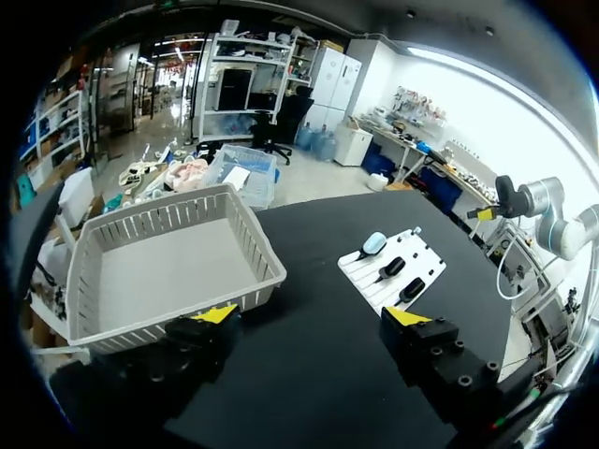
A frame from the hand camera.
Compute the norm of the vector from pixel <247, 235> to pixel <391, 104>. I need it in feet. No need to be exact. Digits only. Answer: 13
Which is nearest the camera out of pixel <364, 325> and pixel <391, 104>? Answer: pixel <364, 325>
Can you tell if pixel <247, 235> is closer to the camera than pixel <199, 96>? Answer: Yes
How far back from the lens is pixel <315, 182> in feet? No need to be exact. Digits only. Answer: 8
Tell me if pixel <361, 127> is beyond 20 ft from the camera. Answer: No
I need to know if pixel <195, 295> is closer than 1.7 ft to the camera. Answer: Yes
